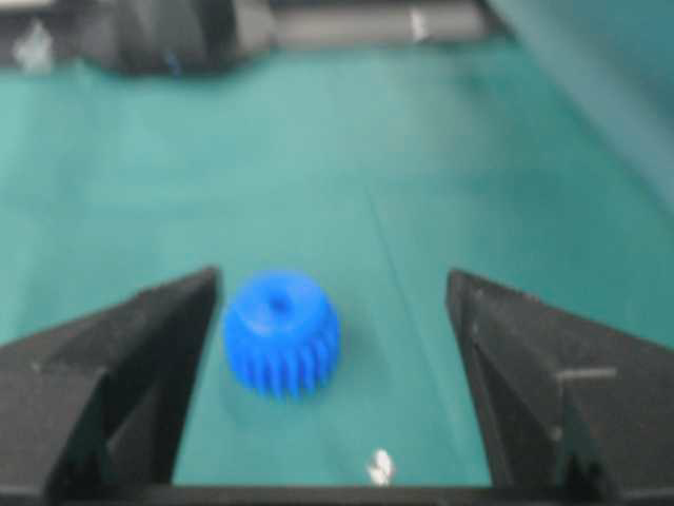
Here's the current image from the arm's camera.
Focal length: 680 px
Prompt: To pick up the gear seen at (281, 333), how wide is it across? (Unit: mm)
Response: 65 millimetres.

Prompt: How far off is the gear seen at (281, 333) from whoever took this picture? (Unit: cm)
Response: 35.8 centimetres.

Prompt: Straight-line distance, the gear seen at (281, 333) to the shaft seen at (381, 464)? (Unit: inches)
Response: 3.5 inches.

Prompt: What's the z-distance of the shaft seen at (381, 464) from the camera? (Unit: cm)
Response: 30.5 centimetres.

